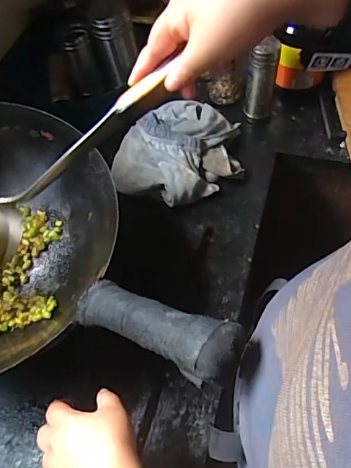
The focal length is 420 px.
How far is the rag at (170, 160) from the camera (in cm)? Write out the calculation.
Edge pixels: (111, 169), (244, 169)
Physical size ≈ 23.1 cm
Size in the image = 244 − 111 = 133 px
Depth = focal length × physical size / size in the image = 420 × 23.1 / 133 = 72.9 cm
